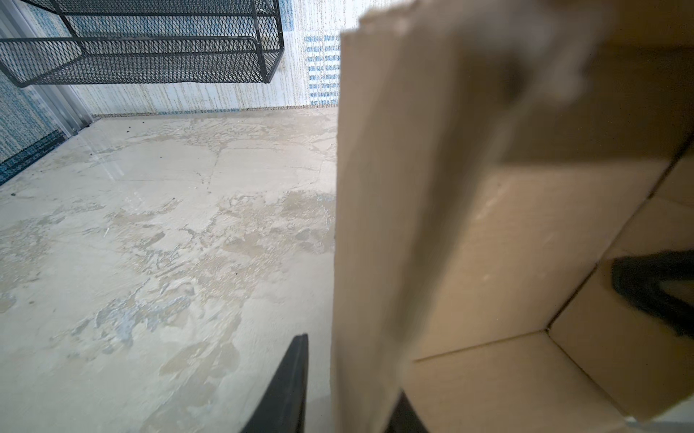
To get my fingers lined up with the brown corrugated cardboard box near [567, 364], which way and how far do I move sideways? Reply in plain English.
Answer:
Compared with the fingertips, the brown corrugated cardboard box near [567, 364] sits off to the side by 13.2 centimetres to the right.
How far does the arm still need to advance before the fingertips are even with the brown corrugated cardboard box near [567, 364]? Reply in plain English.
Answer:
Along the gripper's pointing direction, the brown corrugated cardboard box near [567, 364] lies ahead of the fingertips by 2.2 centimetres.
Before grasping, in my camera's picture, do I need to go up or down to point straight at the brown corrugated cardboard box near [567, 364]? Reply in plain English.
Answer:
As shown by the wrist cam, the gripper reaches the brown corrugated cardboard box near [567, 364] in aim by moving down.
